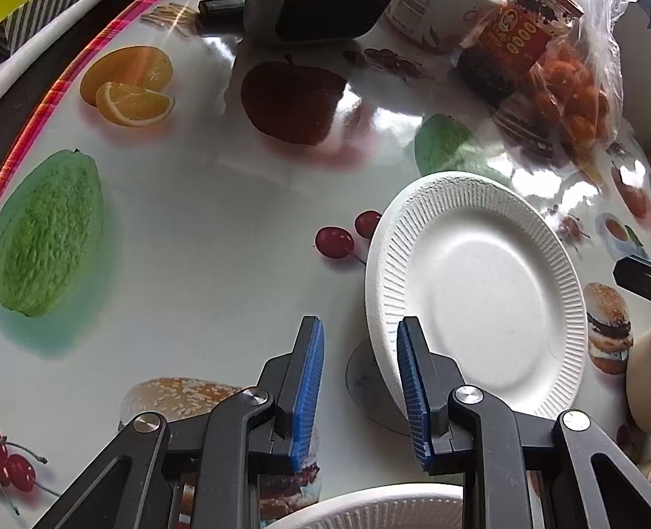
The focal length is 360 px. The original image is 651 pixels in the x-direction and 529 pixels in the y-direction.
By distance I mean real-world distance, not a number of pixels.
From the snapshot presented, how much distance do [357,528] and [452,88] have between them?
1.083 ft

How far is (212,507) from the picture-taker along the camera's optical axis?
0.051 m

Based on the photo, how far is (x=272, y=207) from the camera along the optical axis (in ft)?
0.606

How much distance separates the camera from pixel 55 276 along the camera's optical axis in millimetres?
137

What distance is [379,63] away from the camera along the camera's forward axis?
0.860ft

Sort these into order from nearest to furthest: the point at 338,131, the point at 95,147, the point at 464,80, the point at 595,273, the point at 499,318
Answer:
1. the point at 95,147
2. the point at 499,318
3. the point at 338,131
4. the point at 595,273
5. the point at 464,80

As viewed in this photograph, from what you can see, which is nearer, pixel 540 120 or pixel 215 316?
pixel 215 316

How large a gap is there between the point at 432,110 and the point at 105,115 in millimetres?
238

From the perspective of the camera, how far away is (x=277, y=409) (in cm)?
8.0

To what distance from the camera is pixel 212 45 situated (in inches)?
8.47

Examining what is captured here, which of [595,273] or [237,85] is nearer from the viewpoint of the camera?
[237,85]

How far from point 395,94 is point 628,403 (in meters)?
0.323

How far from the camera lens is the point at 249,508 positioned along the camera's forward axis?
54mm

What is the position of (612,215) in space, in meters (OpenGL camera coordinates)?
(0.318, 0.048, -0.303)

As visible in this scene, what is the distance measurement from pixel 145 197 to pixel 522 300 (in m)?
0.230

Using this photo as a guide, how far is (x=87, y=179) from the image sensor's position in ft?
0.514

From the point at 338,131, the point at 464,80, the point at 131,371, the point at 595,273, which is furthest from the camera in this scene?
the point at 464,80

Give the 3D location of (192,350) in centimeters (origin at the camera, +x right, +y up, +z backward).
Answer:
(-5.9, -3.8, -14.9)

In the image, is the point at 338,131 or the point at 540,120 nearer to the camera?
the point at 338,131

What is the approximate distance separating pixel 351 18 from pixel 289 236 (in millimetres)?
173

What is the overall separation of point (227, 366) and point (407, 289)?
0.095 metres

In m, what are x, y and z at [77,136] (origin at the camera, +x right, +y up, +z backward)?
(-0.146, 0.070, -0.162)

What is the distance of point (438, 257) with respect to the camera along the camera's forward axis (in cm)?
19.4
